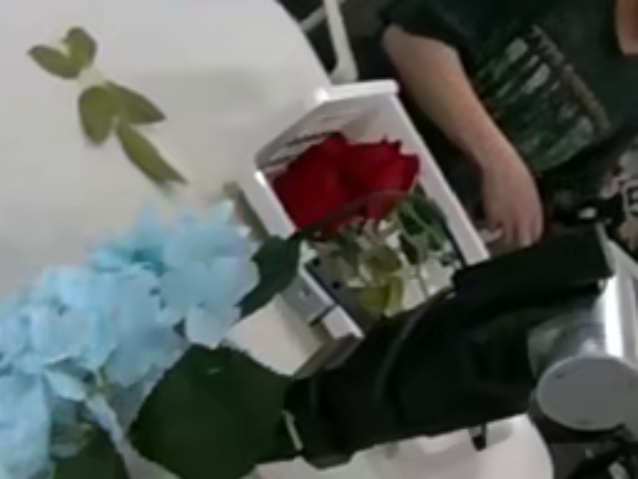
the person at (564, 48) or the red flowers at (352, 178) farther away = The person.
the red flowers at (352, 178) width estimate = 0.13 m.
